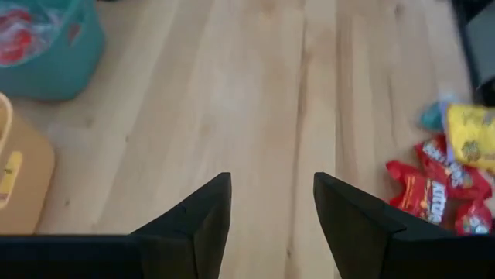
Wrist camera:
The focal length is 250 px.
Q1. Suppose the yellow packet at (469, 123) gets flicked horizontally so it crosses the whole picture before leaving. Does it go right or left?
A1. Left.

Q2. Does the right side of the frame lie nearer to the red candy packet at (462, 179) than the left side does?
A2. Yes.

Q3. Which has less clearance from the photo's bottom edge, the yellow packet at (469, 123) or the red candy packet at (462, 179)?
A3. The red candy packet.

Q4. To hide the red candy packet at (462, 179), which half of the photo should you cover, the right or left?
A4. Right.

